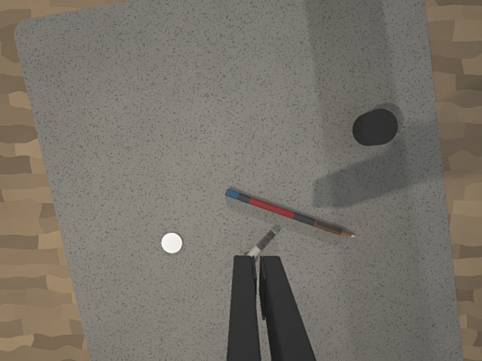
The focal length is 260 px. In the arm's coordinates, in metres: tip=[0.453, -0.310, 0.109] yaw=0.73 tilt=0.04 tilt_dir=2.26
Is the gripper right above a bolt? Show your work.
Bolt: pixel (262, 243)
Spot straight below the gripper: (250, 227)
Offset right in the picture ≈ 0.011 m
Offset up in the picture ≈ -0.013 m
Picture right, in the arm's axes = (cos(yaw), sin(yaw)) = (cos(0.73), sin(0.73)) = (0.745, 0.667)
Picture up, in the arm's axes = (-sin(yaw), cos(yaw)) = (-0.667, 0.745)
Move = offset right * picture right + offset up * picture up = 0.011 * (0.745, 0.667) + (-0.013) * (-0.667, 0.745) = (0.017, -0.002) m
Goal = tip + move = (0.453, -0.310) + (0.017, -0.002) = (0.470, -0.312) m
Length of the move = sqrt(0.017^2 + (-0.002)^2) = 0.017 m
Lined up (within 0.02 m)? 0.017 < 0.02, so yes
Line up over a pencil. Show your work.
Pencil: pixel (286, 213)
Spot straight below the gripper: (250, 227)
Offset right in the picture ≈ 0.033 m
Offset up in the picture ≈ 0.016 m
Picture right, in the arm's axes = (cos(yaw), sin(yaw)) = (cos(0.73), sin(0.73)) = (0.745, 0.667)
Picture up, in the arm's axes = (-sin(yaw), cos(yaw)) = (-0.667, 0.745)
Move = offset right * picture right + offset up * picture up = 0.033 * (0.745, 0.667) + 0.016 * (-0.667, 0.745) = (0.014, 0.034) m
Goal = tip + move = (0.453, -0.310) + (0.014, 0.034) = (0.467, -0.276) m
Length of the move = sqrt(0.014^2 + 0.034^2) = 0.037 m
Lined up before the move (within 0.02 m)? 0.037 >= 0.02, so no
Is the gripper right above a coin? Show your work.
Coin: pixel (172, 242)
Spot straight below the gripper: (250, 227)
Offset right in the picture ≈ -0.076 m
Offset up in the picture ≈ -0.016 m
Picture right, in the arm's axes = (cos(yaw), sin(yaw)) = (cos(0.73), sin(0.73)) = (0.745, 0.667)
Picture up, in the arm's axes = (-sin(yaw), cos(yaw)) = (-0.667, 0.745)
Move = offset right * picture right + offset up * picture up = -0.076 * (0.745, 0.667) + (-0.016) * (-0.667, 0.745) = (-0.046, -0.063) m
Goal = tip + move = (0.453, -0.310) + (-0.046, -0.063) = (0.407, -0.373) m
Length of the move = sqrt((-0.046)^2 + (-0.063)^2) = 0.078 m
Lined up (within 0.02 m)? 0.078 >= 0.02, so no
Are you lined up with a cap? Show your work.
Cap: pixel (375, 128)
Spot straight below the gripper: (250, 227)
Offset right in the picture ≈ 0.106 m
Offset up in the picture ≈ 0.094 m
Picture right, in the arm's axes = (cos(yaw), sin(yaw)) = (cos(0.73), sin(0.73)) = (0.745, 0.667)
Picture up, in the arm's axes = (-sin(yaw), cos(yaw)) = (-0.667, 0.745)
Move = offset right * picture right + offset up * picture up = 0.106 * (0.745, 0.667) + 0.094 * (-0.667, 0.745) = (0.016, 0.141) m
Goal = tip + move = (0.453, -0.310) + (0.016, 0.141) = (0.469, -0.169) m
Length of the move = sqrt(0.016^2 + 0.141^2) = 0.142 m
Lined up (within 0.02 m)? 0.142 >= 0.02, so no
